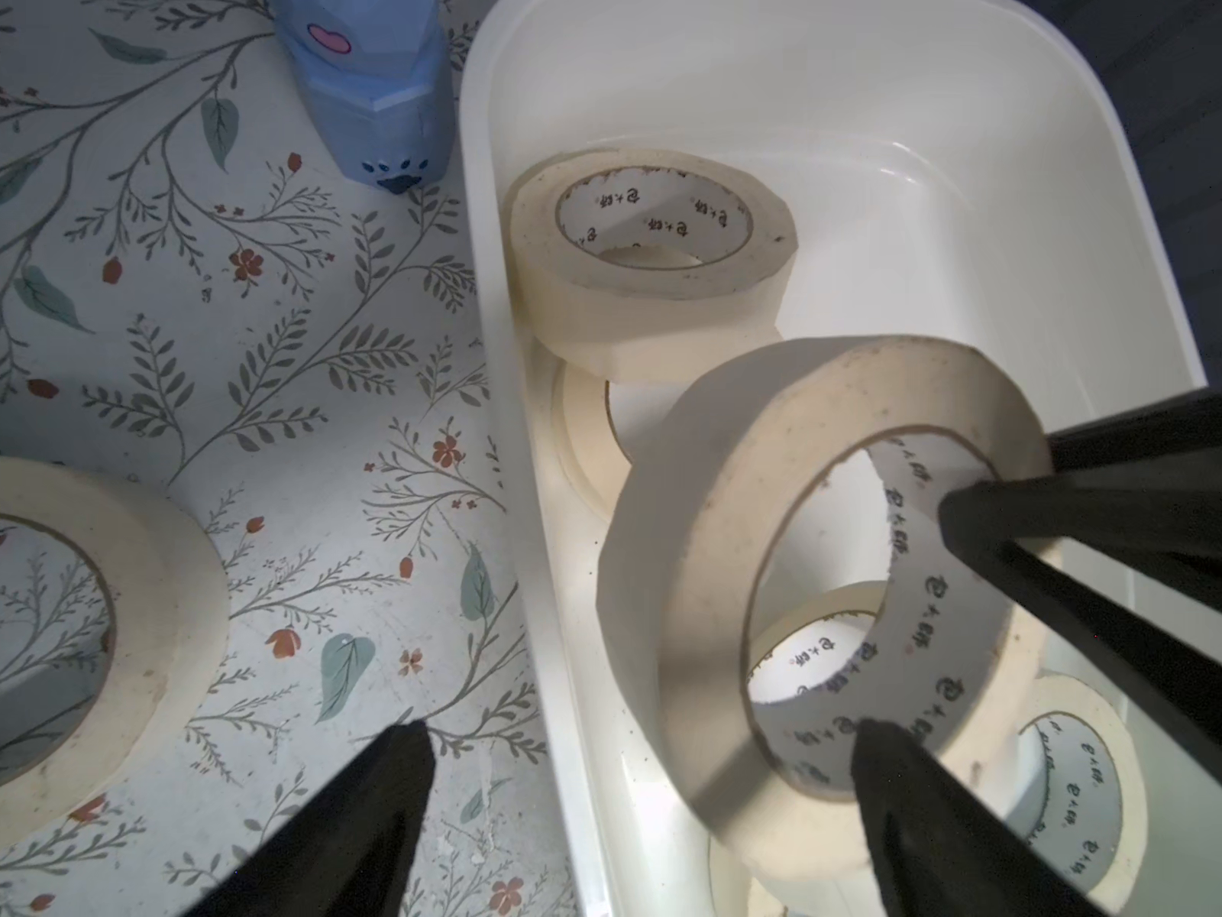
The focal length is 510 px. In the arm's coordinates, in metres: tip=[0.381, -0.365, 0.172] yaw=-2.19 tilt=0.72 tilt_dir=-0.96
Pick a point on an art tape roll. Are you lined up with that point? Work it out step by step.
Art tape roll: pixel (150, 552)
Going straight down, the gripper lands at: (571, 675)
Gap right in the image ~ -0.137 m
Gap up in the image ~ 0.036 m
Image right, in the arm's axes = (cos(yaw), sin(yaw)) = (cos(-2.19), sin(-2.19)) = (-0.580, -0.814)
Image up, in the arm's axes = (-sin(yaw), cos(yaw)) = (0.814, -0.580)
Move = gap right * image right + gap up * image up = -0.137 * (-0.580, -0.814) + 0.036 * (0.814, -0.580) = (0.109, 0.091) m
Goal = tip + move = (0.381, -0.365) + (0.109, 0.091) = (0.490, -0.274) m
Distance to move = sqrt(0.109**2 + 0.091**2) = 0.142 m
Lined up (within 0.02 m)? 0.142 >= 0.02, so no
